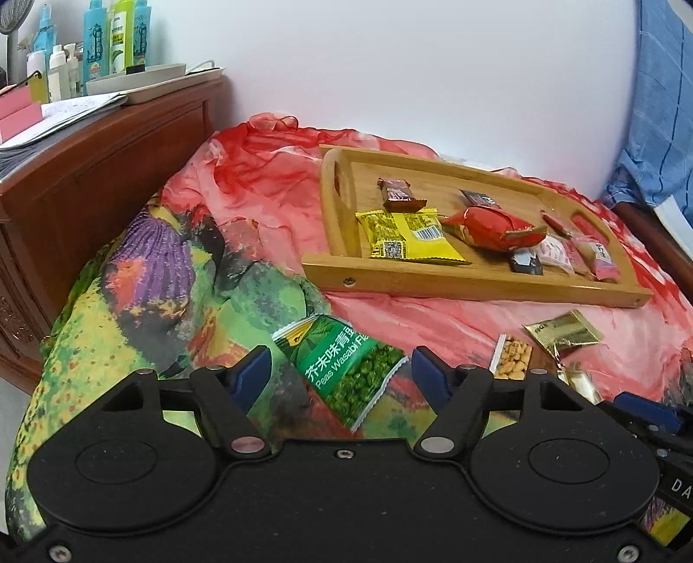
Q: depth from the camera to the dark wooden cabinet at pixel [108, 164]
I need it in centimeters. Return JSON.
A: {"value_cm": 26.1}
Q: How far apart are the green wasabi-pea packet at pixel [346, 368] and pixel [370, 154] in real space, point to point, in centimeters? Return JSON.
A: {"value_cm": 32.3}
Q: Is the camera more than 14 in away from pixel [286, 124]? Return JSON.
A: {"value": true}
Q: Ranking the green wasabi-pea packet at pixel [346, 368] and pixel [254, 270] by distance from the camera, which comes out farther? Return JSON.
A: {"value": "pixel [254, 270]"}
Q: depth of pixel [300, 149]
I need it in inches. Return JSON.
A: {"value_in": 16.9}
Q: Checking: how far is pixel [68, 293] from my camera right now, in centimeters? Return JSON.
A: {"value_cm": 22.2}
